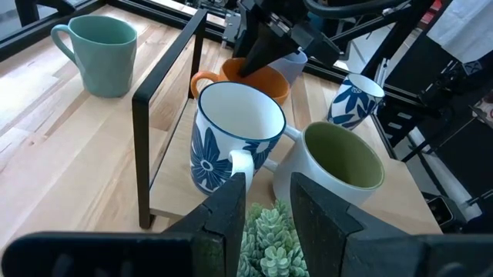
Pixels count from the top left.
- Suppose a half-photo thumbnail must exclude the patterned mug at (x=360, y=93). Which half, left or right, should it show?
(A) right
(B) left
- (B) left
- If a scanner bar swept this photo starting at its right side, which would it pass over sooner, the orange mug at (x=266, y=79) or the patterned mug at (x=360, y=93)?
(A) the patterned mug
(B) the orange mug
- (A) the patterned mug
